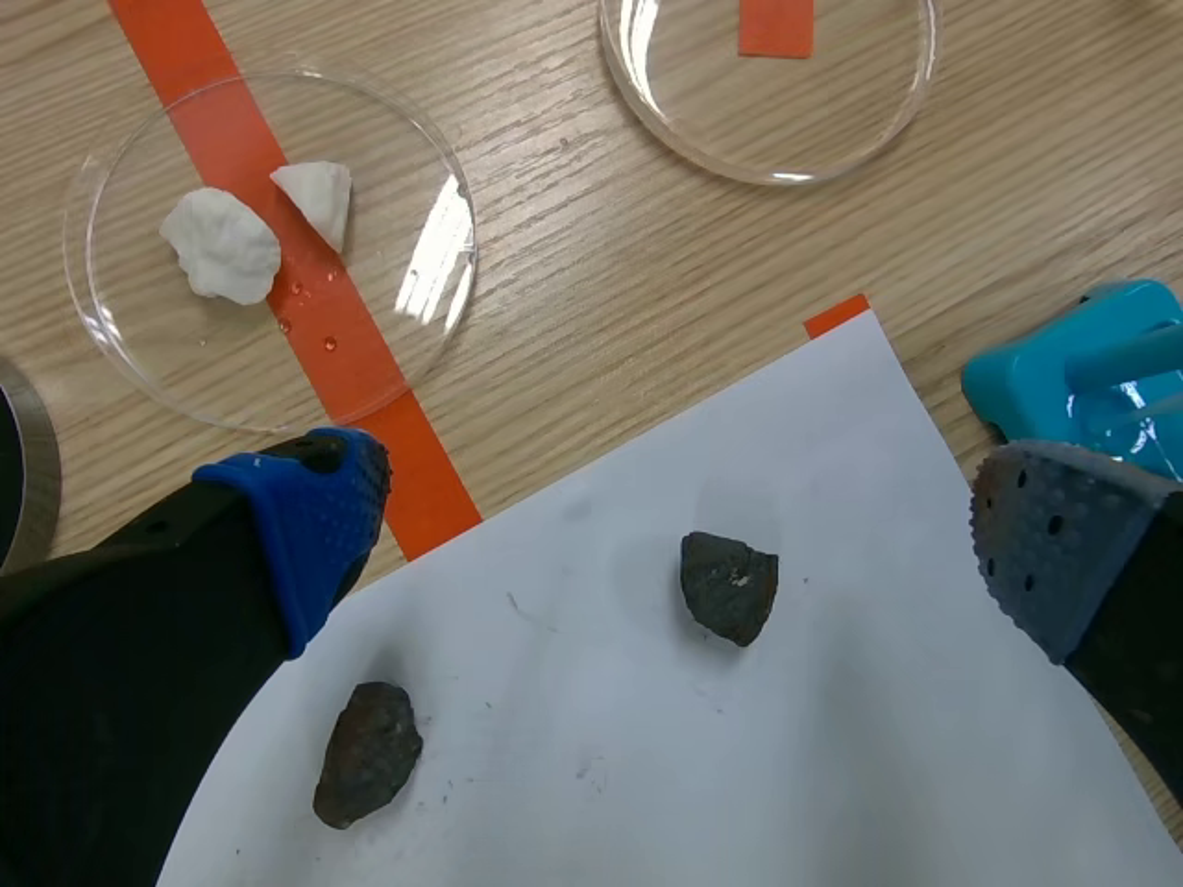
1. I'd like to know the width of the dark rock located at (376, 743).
About 2cm
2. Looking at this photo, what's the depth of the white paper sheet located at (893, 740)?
About 18cm
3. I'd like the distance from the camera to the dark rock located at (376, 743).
About 15cm
